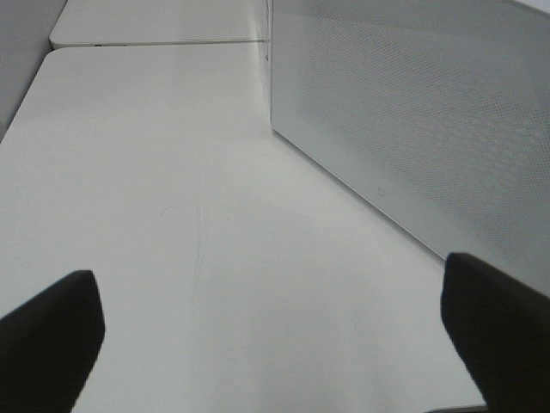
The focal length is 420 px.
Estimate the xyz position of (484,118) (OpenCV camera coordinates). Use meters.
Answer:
(0.154, -0.051, 0.313)

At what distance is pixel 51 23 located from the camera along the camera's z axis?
72.6 cm

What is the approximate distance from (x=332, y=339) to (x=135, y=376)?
170 mm

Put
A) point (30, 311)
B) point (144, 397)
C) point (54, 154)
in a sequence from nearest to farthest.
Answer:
point (30, 311), point (144, 397), point (54, 154)

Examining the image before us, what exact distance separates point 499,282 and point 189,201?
1.349 feet

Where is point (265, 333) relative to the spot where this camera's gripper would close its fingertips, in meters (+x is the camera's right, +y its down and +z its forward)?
(-0.007, 0.099, 0.260)

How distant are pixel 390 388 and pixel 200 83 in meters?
0.47

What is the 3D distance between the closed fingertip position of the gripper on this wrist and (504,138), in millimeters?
260

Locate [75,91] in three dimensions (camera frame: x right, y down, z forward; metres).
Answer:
(-0.286, -0.139, 0.617)

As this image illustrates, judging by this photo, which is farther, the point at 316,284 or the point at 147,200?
the point at 147,200

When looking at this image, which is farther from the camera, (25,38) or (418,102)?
(25,38)

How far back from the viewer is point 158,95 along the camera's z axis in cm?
61.3

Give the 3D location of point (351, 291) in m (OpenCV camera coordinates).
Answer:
(0.075, 0.100, 0.410)

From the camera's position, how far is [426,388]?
0.35 meters

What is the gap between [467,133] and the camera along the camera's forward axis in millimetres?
331

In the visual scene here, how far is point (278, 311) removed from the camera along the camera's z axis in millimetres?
396

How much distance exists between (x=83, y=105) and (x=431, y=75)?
0.47 meters

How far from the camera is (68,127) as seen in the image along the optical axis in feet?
1.85

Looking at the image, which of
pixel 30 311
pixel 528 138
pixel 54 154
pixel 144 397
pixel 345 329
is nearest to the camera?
pixel 30 311

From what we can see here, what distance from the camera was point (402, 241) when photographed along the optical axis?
450mm

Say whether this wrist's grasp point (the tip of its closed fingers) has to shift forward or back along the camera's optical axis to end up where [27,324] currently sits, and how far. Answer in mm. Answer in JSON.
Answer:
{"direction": "back", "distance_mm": 32}

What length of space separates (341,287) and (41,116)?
458 mm

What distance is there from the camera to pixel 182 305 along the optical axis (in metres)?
0.40

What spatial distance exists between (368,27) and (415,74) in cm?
5.6

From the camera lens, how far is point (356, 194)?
0.49m

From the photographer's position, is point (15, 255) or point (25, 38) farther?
point (25, 38)

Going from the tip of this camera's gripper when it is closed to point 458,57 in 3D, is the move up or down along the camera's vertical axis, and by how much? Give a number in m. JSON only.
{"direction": "up", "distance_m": 0.125}
